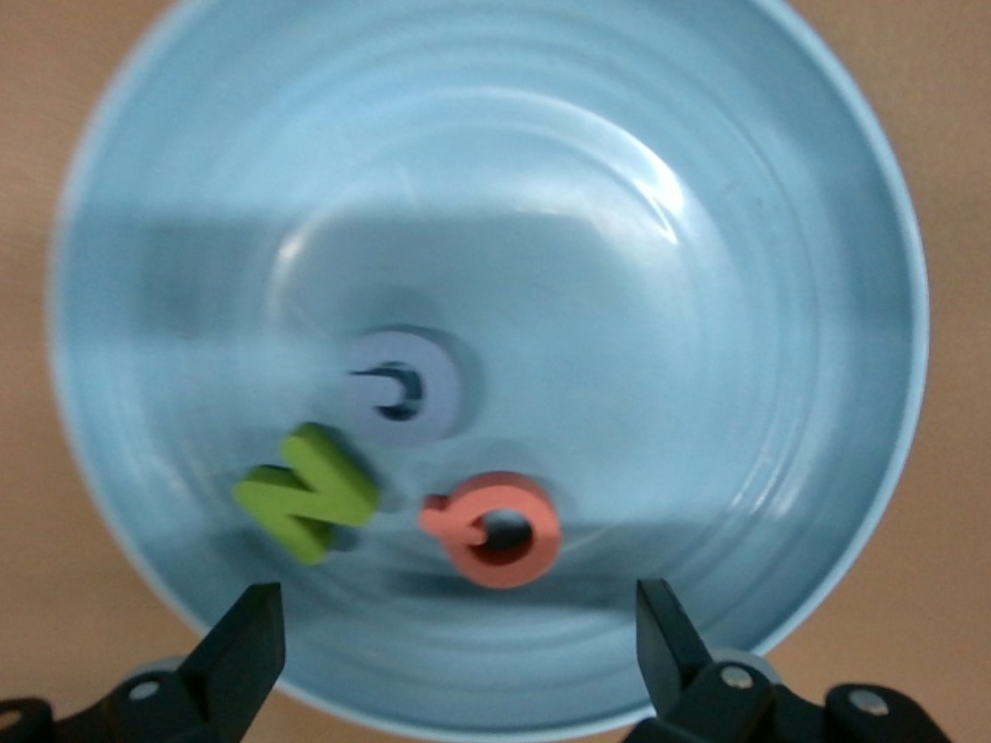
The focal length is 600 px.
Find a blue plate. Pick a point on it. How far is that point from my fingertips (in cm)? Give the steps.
Where the fingertips would meet: at (459, 592), depth ≈ 16.4 cm
Blue plate: at (641, 205), depth ≈ 14.2 cm
Forward = object depth - fingertip depth = 14.2 - 16.4 = -2.2 cm
Right of the fingertips ≈ 4.5 cm
Down from the fingertips ≈ -10.0 cm
Total distance = sqrt(forward^2 + right^2 + down^2) = sqrt((-2.2)^2 + 4.5^2 + (-10.0)^2) = 11.2 cm
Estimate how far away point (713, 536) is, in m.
0.15
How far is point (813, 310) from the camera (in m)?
0.14
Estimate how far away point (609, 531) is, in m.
0.16
